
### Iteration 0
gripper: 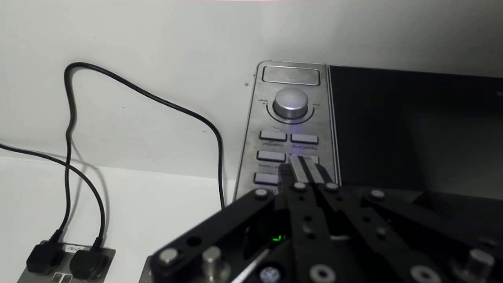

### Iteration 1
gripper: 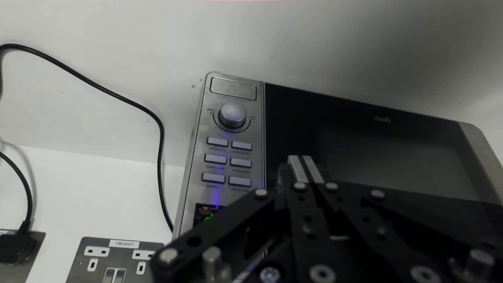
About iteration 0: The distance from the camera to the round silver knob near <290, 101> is 0.245 meters.
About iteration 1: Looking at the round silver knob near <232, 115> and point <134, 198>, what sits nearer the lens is the round silver knob near <232, 115>.
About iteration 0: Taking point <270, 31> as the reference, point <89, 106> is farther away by 0.139 meters.
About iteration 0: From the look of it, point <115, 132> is 0.477 meters from the camera.
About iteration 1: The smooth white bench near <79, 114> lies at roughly 0.456 meters from the camera.
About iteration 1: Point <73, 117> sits 0.463 meters from the camera.
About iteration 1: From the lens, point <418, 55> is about 0.343 meters away.
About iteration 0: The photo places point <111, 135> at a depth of 0.485 meters.
